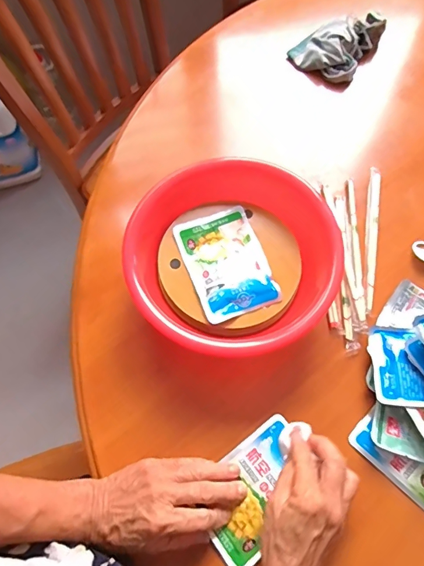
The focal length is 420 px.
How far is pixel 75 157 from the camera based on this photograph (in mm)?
933

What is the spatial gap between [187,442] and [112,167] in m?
0.378

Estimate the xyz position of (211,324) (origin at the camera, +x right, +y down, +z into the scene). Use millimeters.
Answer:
(-1, 45, 454)

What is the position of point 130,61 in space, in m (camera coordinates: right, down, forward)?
(-0.180, -0.491, 0.933)

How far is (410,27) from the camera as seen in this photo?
2.253ft

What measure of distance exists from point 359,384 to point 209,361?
0.166 meters

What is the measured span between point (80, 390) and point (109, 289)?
119 mm

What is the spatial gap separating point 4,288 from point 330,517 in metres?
1.291

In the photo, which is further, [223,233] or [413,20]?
[413,20]

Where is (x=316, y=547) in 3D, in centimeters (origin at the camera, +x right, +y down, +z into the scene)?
(8.6, 21.7, 34.8)

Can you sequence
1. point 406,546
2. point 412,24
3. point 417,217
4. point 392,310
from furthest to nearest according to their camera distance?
point 412,24 > point 417,217 > point 392,310 > point 406,546

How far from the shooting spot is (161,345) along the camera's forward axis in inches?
19.07

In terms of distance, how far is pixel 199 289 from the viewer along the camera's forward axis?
46.9 centimetres

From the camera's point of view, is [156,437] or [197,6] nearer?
[156,437]

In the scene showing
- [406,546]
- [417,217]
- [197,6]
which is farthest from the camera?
[197,6]

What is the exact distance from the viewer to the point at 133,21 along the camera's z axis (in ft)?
2.899

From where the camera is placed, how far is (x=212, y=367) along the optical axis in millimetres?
476

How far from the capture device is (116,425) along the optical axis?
45.1cm

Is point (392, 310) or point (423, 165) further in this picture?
point (423, 165)

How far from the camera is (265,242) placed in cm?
51.1

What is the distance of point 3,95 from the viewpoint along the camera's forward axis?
1.137m

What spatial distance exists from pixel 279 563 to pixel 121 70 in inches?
37.23

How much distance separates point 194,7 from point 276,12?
100.3 centimetres
